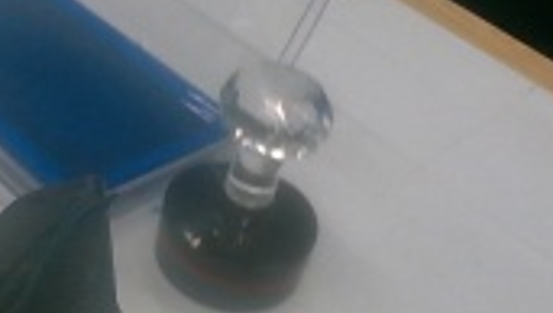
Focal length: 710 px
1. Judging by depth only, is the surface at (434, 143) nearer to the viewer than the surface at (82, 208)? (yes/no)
No.
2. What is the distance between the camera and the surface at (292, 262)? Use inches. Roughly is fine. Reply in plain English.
By my estimate, the surface at (292, 262) is 9 in from the camera.
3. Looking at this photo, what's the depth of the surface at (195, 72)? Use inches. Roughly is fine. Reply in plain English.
The surface at (195, 72) sits 13 in from the camera.
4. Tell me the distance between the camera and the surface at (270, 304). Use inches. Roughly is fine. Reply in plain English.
The surface at (270, 304) sits 9 in from the camera.
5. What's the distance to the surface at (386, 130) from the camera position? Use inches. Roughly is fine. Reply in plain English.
Seen from the camera, the surface at (386, 130) lies at a depth of 13 in.
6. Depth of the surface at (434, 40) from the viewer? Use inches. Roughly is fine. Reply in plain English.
The surface at (434, 40) sits 17 in from the camera.
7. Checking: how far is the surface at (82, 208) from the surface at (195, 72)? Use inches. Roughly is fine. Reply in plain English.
The distance from the surface at (82, 208) to the surface at (195, 72) is 10 in.
